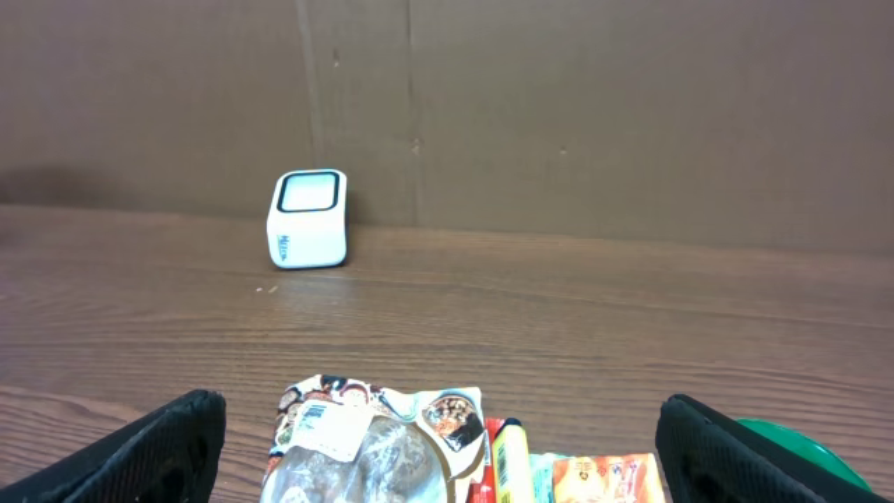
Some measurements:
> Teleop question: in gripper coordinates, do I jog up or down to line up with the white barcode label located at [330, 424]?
down
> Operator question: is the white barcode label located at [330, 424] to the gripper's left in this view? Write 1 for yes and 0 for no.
1
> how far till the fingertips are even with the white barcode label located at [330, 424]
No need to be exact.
approx. 14 centimeters
